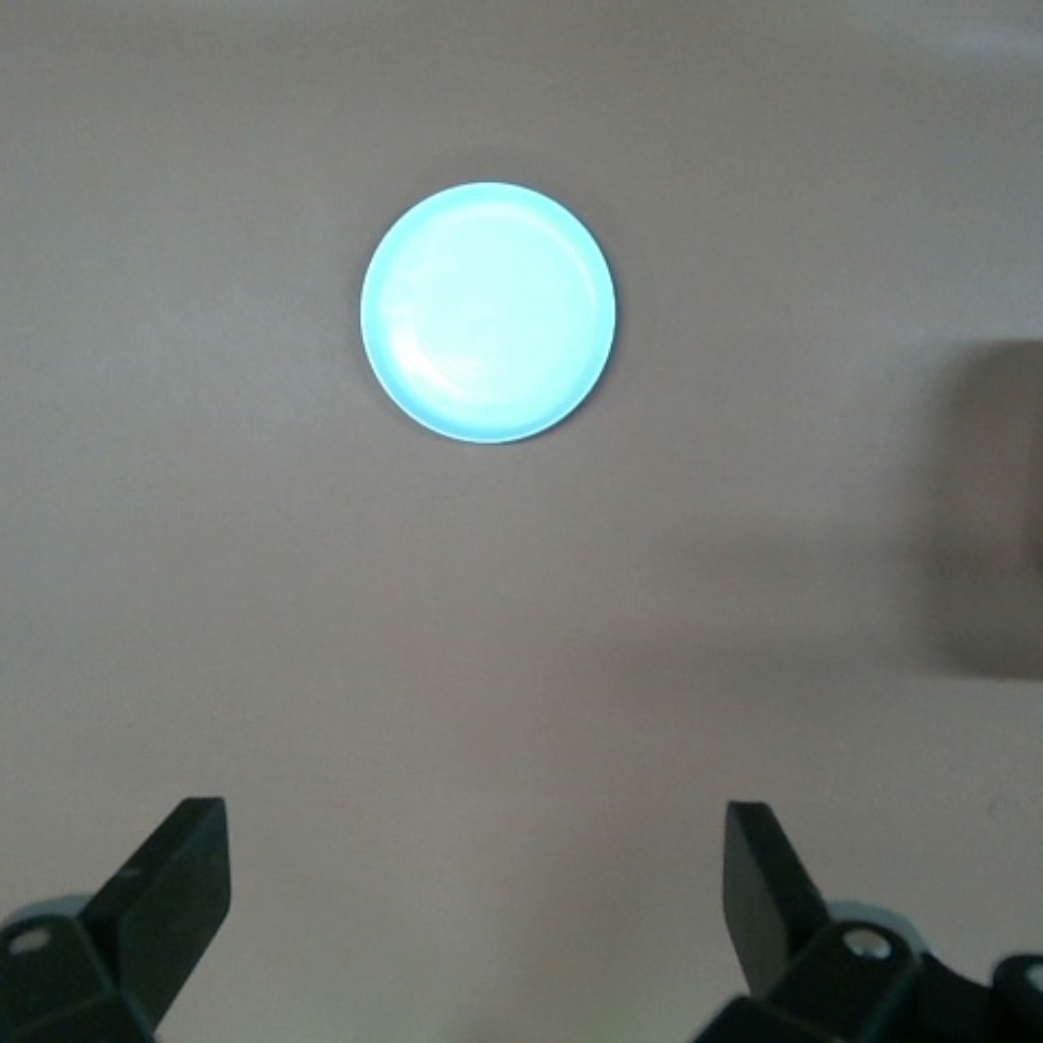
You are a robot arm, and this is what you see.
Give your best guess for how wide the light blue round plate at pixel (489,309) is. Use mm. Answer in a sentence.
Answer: The real width of the light blue round plate at pixel (489,309) is roughly 184 millimeters.
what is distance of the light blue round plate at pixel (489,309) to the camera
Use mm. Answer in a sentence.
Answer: The light blue round plate at pixel (489,309) lies at roughly 622 millimeters from the camera.
